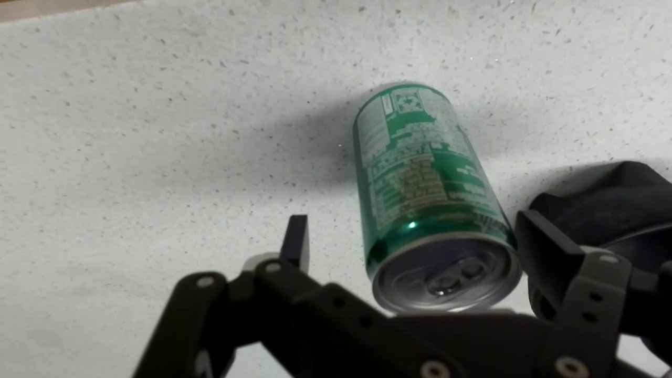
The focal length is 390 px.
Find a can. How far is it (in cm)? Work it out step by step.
Location: (426, 163)
Edge pixels: (359, 203), (493, 190)
Apparent span = sqrt((493 - 359)^2 + (203 - 190)^2) = 135 px
True span: about 5.2 cm
Depth = focal length * true span / apparent span = 390 * 5.2 / 135 = 15.0 cm
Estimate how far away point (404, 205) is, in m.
0.138
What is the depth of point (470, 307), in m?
0.150
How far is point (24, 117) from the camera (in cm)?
20.7
